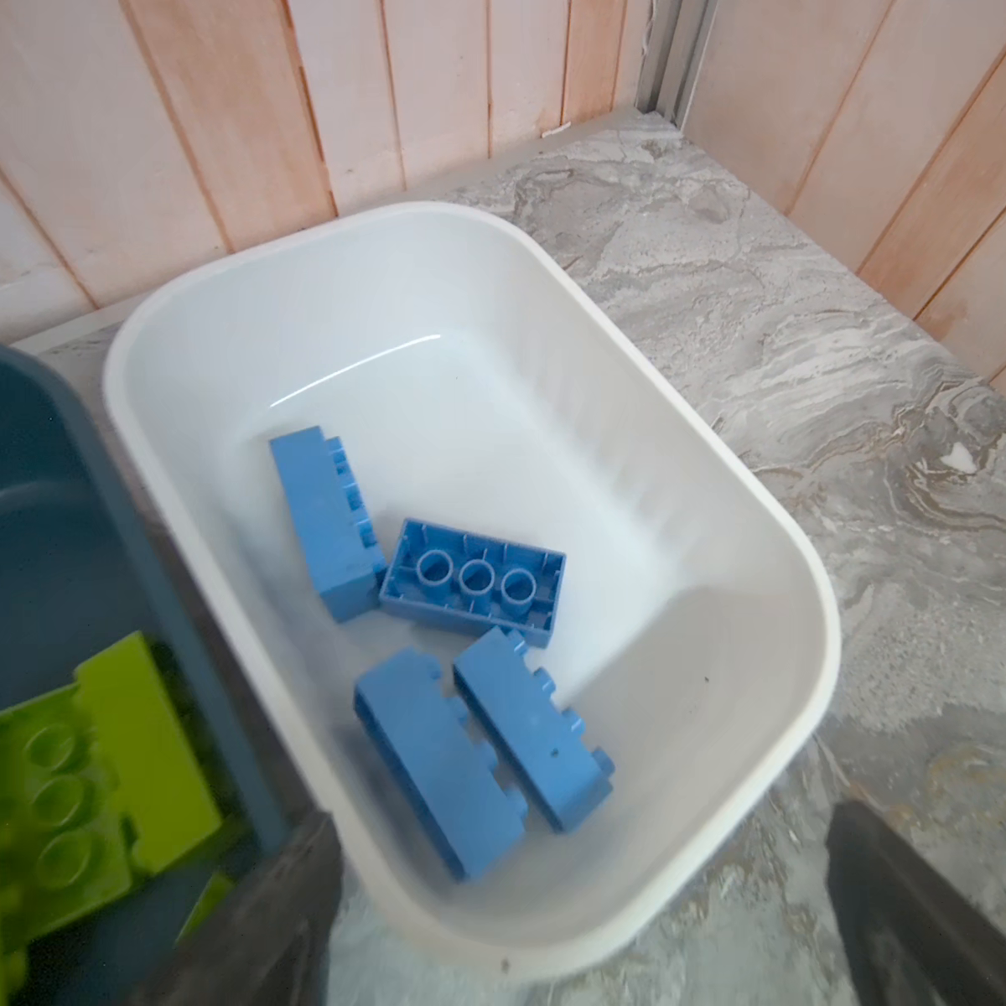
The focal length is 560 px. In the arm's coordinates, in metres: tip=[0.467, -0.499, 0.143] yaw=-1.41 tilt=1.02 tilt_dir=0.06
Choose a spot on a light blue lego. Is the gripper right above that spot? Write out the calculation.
Light blue lego: at (564, 773)
Where the gripper would land: (534, 856)
Error right in the picture ≈ 0.005 m
Error up in the picture ≈ 0.019 m
Picture right, in the arm's axes = (cos(yaw), sin(yaw)) = (cos(-1.41), sin(-1.41)) = (0.160, -0.987)
Picture up, in the arm's axes = (-sin(yaw), cos(yaw)) = (0.987, 0.160)
Move = error right * picture right + error up * picture up = 0.005 * (0.160, -0.987) + 0.019 * (0.987, 0.160) = (0.020, -0.002) m
New position = tip + move = (0.467, -0.499) + (0.020, -0.002) = (0.487, -0.501) m
Distance to move = sqrt(0.020^2 + (-0.002)^2) = 0.02010 m
Lined up (within 0.02 m)? 0.02010 >= 0.02, so no
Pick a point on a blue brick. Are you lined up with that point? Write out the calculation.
Blue brick: at (469, 815)
Where the gripper would land: (534, 856)
Error right in the picture ≈ -0.022 m
Error up in the picture ≈ 0.009 m
Picture right, in the arm's axes = (cos(yaw), sin(yaw)) = (cos(-1.41), sin(-1.41)) = (0.160, -0.987)
Picture up, in the arm's axes = (-sin(yaw), cos(yaw)) = (0.987, 0.160)
Move = error right * picture right + error up * picture up = -0.022 * (0.160, -0.987) + 0.009 * (0.987, 0.160) = (0.005, 0.023) m
New position = tip + move = (0.467, -0.499) + (0.005, 0.023) = (0.472, -0.476) m
Distance to move = sqrt(0.005^2 + 0.023^2) = 0.024 m
Lined up (within 0.02 m)? 0.024 >= 0.02, so no
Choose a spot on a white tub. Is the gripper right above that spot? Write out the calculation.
White tub: at (402, 326)
Where the gripper would land: (534, 856)
Error right in the picture ≈ -0.072 m
Error up in the picture ≈ 0.200 m
Picture right, in the arm's axes = (cos(yaw), sin(yaw)) = (cos(-1.41), sin(-1.41)) = (0.160, -0.987)
Picture up, in the arm's axes = (-sin(yaw), cos(yaw)) = (0.987, 0.160)
Move = error right * picture right + error up * picture up = -0.072 * (0.160, -0.987) + 0.200 * (0.987, 0.160) = (0.186, 0.103) m
New position = tip + move = (0.467, -0.499) + (0.186, 0.103) = (0.653, -0.396) m
Distance to move = sqrt(0.186^2 + 0.103^2) = 0.213 m
Lined up (within 0.02 m)? 0.213 >= 0.02, so no
